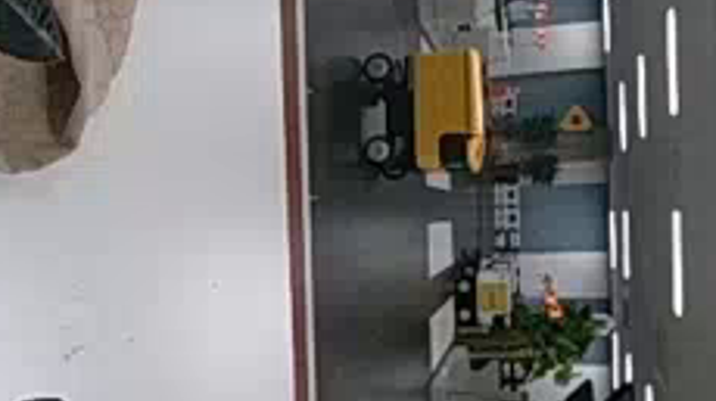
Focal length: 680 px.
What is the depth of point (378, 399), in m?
4.534
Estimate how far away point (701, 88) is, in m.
6.859
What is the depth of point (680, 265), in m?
7.845
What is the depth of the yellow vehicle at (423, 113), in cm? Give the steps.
Real size ≈ 71.7 cm
Edge pixels: (423, 54), (423, 169)
Apparent size = 169 - 54 = 115 px
Distance = focal length * real size / apparent size = 680 * 71.7 / 115 = 424.0 cm
